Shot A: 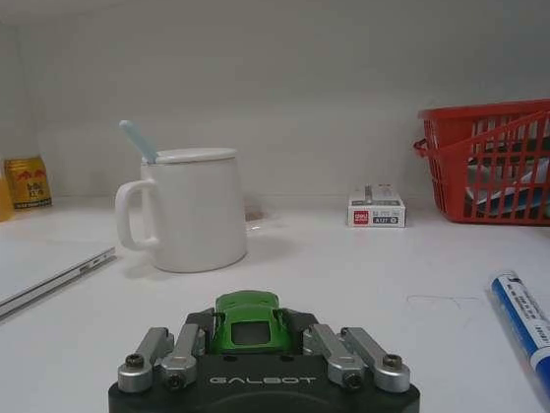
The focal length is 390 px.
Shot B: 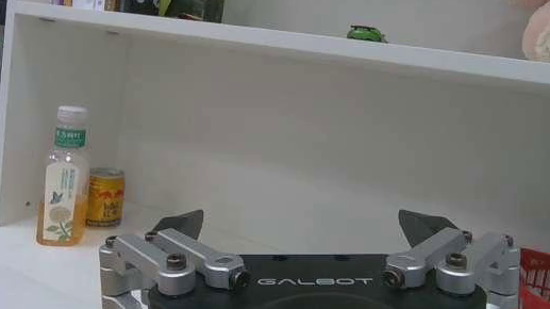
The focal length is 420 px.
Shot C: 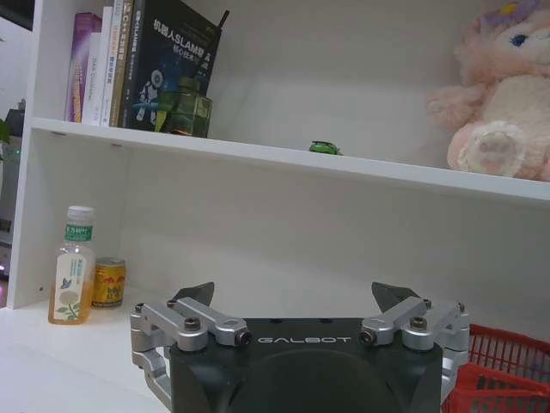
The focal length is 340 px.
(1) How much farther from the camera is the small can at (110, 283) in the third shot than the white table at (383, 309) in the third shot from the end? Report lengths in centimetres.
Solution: 41.7 cm
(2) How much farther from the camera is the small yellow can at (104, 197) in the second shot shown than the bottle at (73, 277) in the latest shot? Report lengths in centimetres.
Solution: 10.8 cm
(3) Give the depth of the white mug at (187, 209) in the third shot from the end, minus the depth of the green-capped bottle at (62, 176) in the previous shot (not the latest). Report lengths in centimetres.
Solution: -28.9 cm
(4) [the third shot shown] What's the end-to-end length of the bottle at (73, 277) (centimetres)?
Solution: Around 20.4 cm
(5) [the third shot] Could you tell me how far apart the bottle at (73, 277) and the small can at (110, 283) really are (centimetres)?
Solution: Around 9.0 cm
